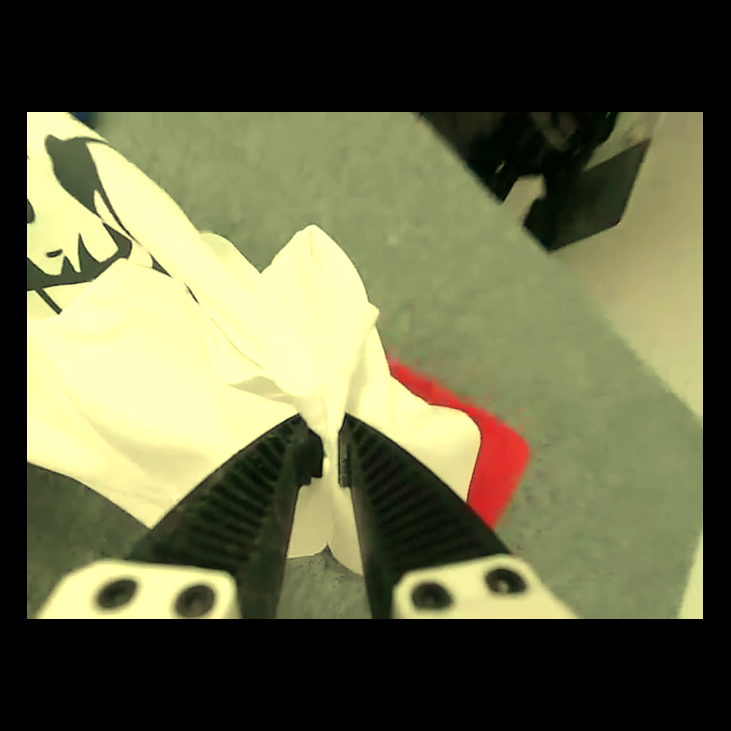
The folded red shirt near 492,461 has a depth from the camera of 38.6 centimetres.
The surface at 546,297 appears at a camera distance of 47.4 centimetres.
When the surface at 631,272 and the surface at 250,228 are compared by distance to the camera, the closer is the surface at 250,228.
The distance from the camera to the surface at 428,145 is 43.6 centimetres.
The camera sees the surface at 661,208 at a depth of 86.1 centimetres.
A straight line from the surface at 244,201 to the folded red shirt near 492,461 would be 27.9 centimetres long.
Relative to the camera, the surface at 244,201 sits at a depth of 35.9 centimetres.
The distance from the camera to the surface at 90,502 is 29.3 centimetres.
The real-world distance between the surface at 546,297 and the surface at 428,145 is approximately 18.4 centimetres.
